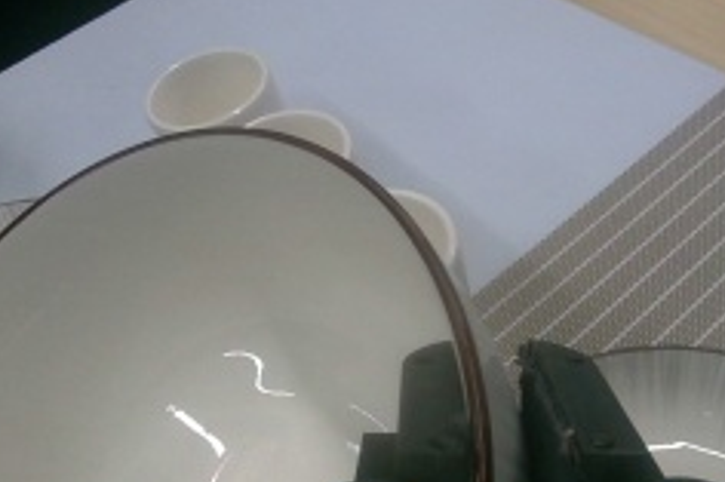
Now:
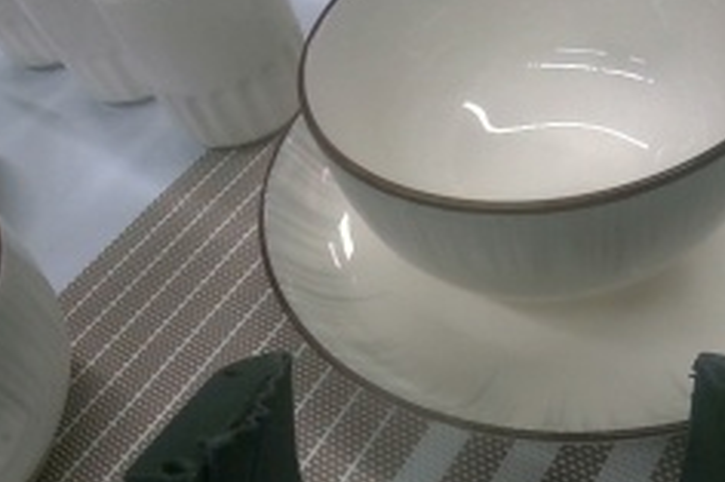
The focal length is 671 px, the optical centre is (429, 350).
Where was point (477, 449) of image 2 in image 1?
out of view
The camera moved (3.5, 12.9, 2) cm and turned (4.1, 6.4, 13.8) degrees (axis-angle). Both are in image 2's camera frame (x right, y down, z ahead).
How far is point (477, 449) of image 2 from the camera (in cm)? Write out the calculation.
Match in image 1: out of view, so can't triangulate
Estimated depth: about 17.6 cm
